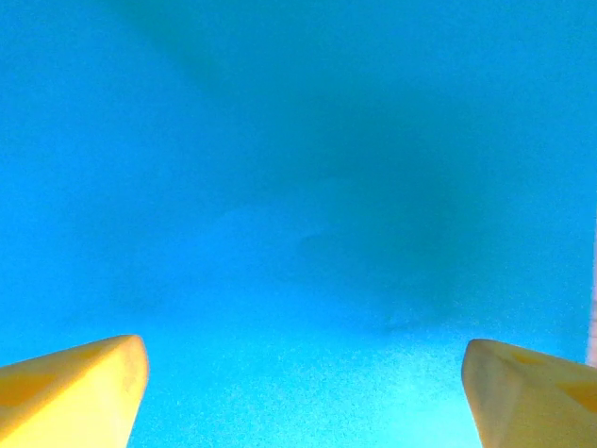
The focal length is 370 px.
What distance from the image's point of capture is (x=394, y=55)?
0.101 m

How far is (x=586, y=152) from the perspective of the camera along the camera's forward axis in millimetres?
105

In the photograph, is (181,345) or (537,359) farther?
(181,345)

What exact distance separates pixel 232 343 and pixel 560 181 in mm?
111

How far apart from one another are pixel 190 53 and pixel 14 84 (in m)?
0.053

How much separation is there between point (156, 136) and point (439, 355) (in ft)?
0.361

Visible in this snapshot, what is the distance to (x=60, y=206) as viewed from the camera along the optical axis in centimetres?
11.1

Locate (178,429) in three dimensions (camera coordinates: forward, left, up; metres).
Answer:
(0.123, 0.041, -0.070)

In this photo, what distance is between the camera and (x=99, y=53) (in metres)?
0.103

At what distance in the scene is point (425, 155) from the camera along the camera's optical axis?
0.347 feet

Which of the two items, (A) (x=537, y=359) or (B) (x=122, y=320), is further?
(B) (x=122, y=320)

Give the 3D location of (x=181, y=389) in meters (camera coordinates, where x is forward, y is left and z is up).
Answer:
(0.121, 0.039, -0.055)

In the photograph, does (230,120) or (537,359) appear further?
(230,120)

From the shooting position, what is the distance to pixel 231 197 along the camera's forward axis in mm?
109

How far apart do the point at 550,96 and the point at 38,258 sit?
0.160 metres

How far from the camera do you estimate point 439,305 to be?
114 millimetres

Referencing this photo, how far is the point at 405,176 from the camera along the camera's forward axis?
0.107m

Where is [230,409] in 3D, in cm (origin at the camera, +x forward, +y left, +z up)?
(12.1, 2.3, -6.2)

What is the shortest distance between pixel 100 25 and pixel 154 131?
32 mm

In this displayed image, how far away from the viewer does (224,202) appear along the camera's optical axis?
0.360 feet

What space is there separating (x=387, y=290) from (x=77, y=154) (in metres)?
0.102
